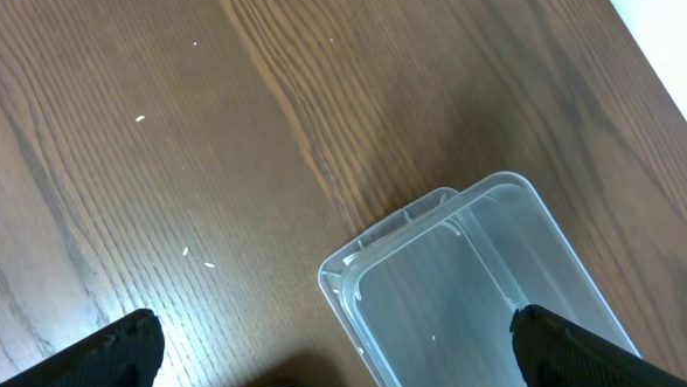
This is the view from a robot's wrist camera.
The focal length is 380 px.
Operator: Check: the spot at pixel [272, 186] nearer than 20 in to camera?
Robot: Yes
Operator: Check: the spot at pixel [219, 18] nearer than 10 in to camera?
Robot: No
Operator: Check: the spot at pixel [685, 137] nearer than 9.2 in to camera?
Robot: No
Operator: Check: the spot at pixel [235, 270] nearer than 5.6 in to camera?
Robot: No
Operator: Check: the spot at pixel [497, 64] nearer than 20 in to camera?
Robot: Yes
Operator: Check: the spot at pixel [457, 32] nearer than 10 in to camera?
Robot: No
